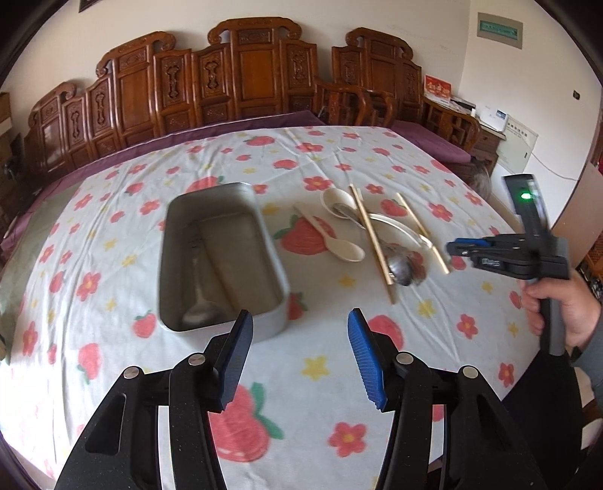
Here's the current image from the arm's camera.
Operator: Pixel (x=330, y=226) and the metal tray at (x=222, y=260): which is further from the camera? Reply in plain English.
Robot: Depth comparison of pixel (x=330, y=226) and the metal tray at (x=222, y=260): the farther is pixel (x=330, y=226).
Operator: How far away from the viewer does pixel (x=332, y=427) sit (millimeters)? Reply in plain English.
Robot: Looking through the camera, pixel (x=332, y=427) is about 162mm away.
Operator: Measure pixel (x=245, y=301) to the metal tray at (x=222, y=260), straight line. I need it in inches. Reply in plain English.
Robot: Pixel (x=245, y=301) and the metal tray at (x=222, y=260) sit about 2.7in from each other.
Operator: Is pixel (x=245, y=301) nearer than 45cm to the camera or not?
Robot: Yes
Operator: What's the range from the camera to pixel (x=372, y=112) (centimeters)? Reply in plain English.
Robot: Pixel (x=372, y=112) appears at a camera distance of 86.6cm.
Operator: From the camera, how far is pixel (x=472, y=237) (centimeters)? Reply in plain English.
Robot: Relative to the camera, pixel (x=472, y=237) sits at a depth of 34.0cm.
